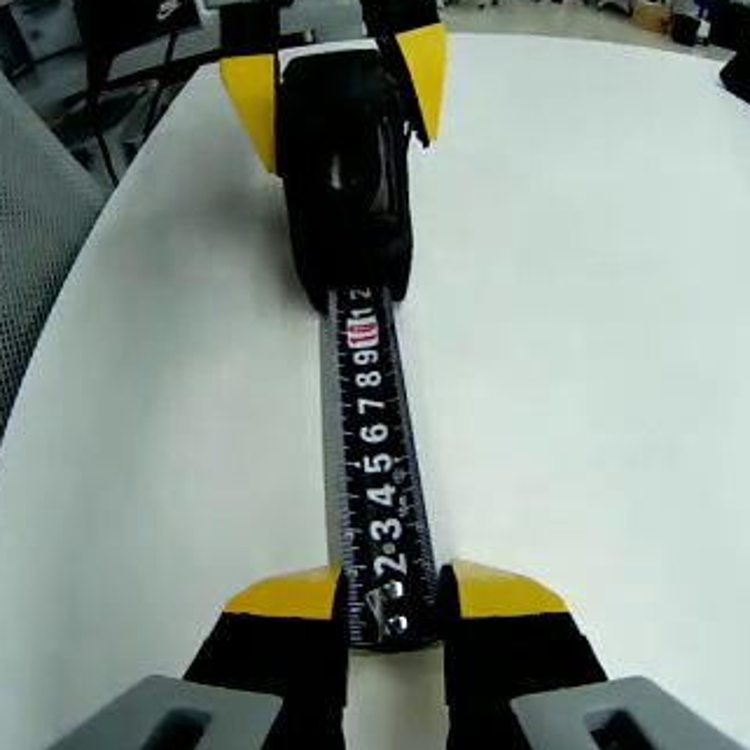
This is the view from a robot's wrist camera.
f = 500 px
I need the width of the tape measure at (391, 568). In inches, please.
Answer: 0.9 in wide.
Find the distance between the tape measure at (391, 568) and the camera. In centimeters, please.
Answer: It's roughly 11.7 cm from the lens.
